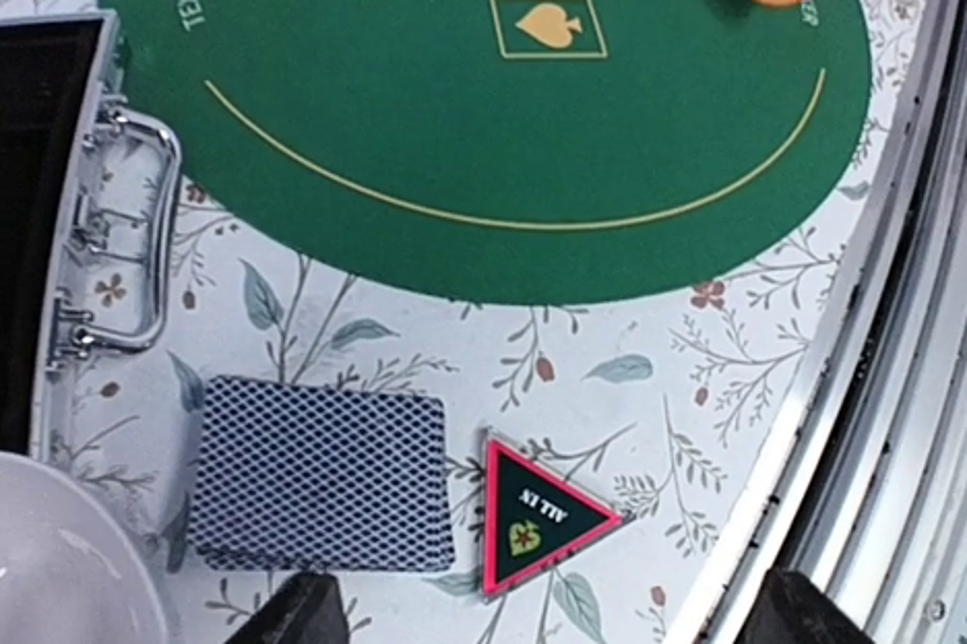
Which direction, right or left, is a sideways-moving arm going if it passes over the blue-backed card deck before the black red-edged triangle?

right

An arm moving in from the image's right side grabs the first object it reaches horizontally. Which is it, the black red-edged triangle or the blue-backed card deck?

the black red-edged triangle

